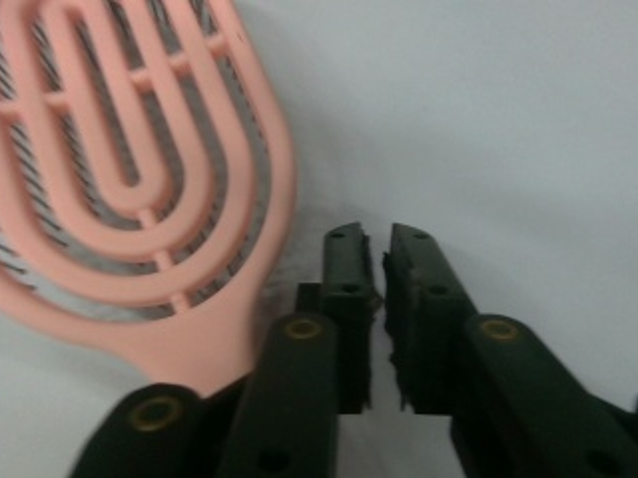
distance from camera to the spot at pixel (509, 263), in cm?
12.8 cm.
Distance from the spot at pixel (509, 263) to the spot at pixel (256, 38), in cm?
10.9 cm.
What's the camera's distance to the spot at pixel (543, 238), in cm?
13.1 cm.
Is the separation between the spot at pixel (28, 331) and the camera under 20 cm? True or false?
True.
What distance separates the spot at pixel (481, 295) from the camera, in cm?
12.5 cm.
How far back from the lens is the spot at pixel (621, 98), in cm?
14.7 cm.
